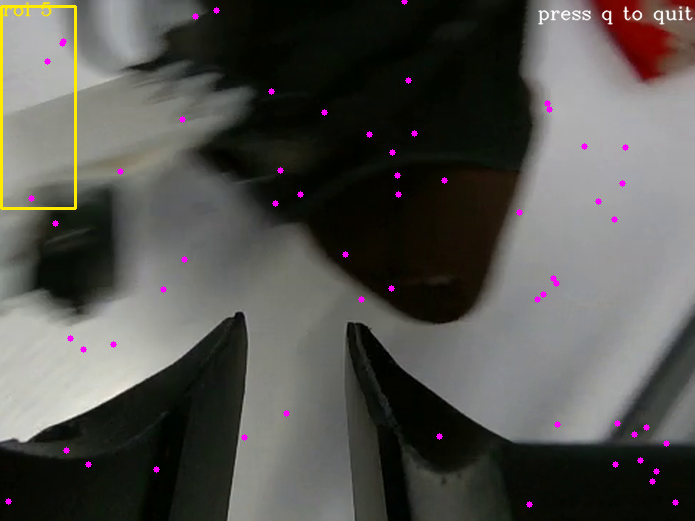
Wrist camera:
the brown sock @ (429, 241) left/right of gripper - Right
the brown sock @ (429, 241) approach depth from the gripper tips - 57 mm
